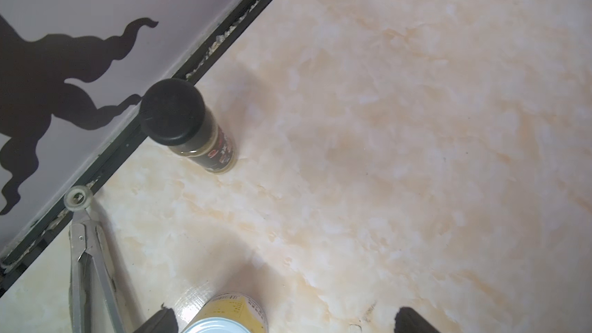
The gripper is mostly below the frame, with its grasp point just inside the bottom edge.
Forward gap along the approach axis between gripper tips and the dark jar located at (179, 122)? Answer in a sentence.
In the pointing direction, the distance still to close between the jaws and the dark jar located at (179, 122) is 86 mm.
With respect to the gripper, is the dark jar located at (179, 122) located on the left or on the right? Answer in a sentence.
To grasp the dark jar located at (179, 122), the jaws have to slide left.
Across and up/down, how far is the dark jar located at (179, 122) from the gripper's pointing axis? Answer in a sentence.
The sideways and vertical offset from the gripper's axis to the dark jar located at (179, 122) is 63 mm to the left and 59 mm up.
